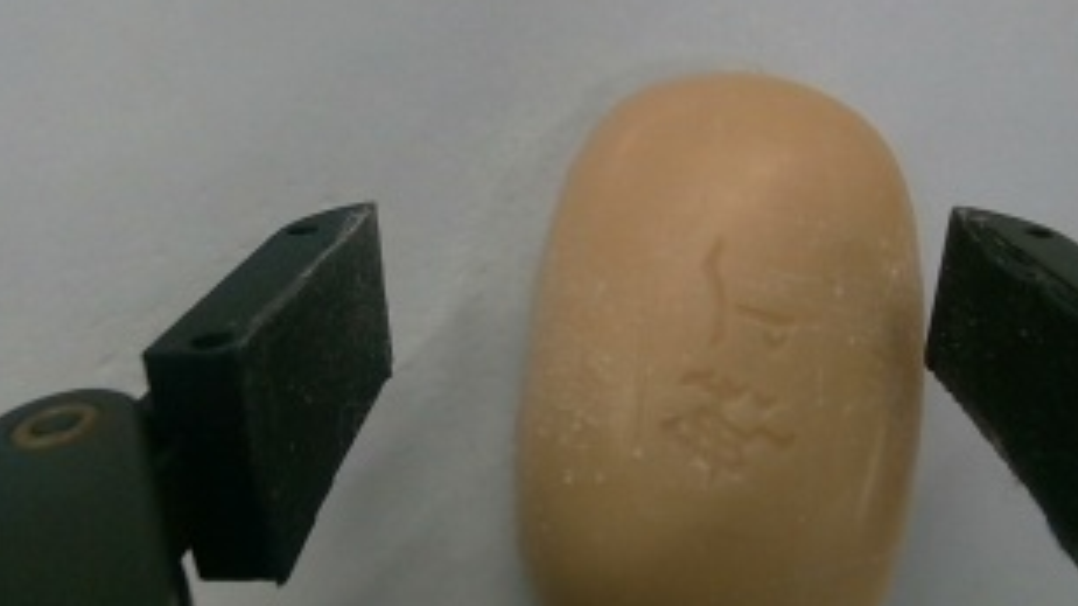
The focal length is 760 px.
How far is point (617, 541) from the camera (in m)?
0.087
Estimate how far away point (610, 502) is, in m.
0.086
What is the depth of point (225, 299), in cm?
7.7
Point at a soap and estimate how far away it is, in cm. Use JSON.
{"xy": [722, 401], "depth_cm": 8.3}
